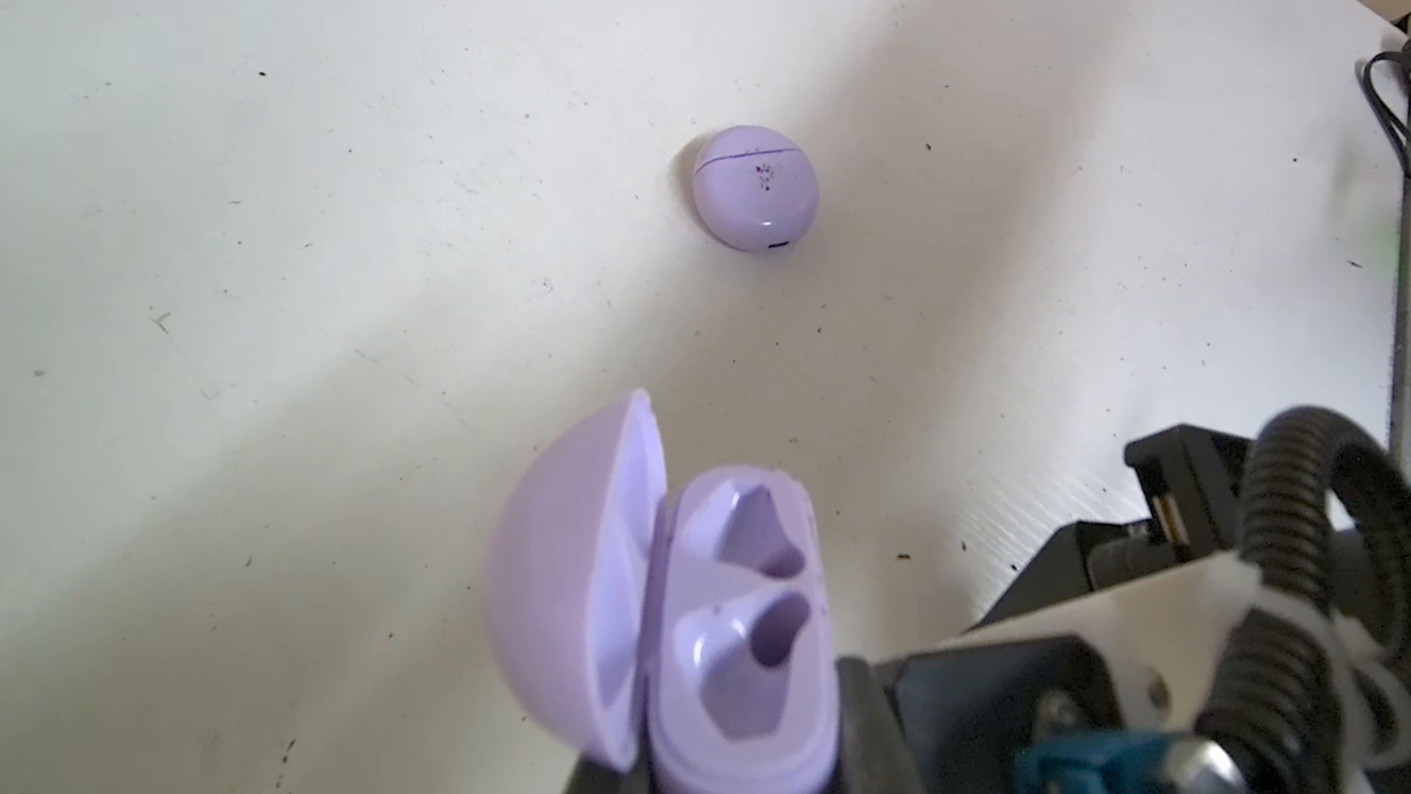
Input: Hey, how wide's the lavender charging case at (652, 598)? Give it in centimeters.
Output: about 4.5 cm
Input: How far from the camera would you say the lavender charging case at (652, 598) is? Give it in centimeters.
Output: about 8.7 cm
